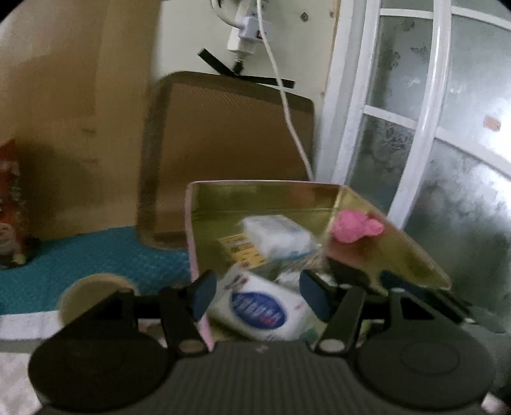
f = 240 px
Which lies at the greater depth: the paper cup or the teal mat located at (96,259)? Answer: the teal mat
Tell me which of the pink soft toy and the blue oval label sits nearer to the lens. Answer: the blue oval label
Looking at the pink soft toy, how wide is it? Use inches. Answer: 2.0 inches
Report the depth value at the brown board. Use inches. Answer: 15.9 inches
